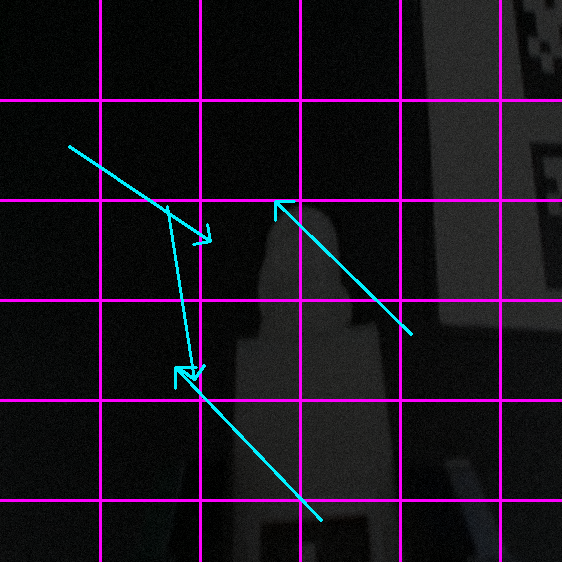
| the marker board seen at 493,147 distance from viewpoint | 212 millimetres |
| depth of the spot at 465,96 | 219 millimetres |
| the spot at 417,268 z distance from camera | 199 millimetres |
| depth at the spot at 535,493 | 178 millimetres |
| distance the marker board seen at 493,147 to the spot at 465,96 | 22 millimetres |
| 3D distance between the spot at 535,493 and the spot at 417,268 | 75 millimetres |
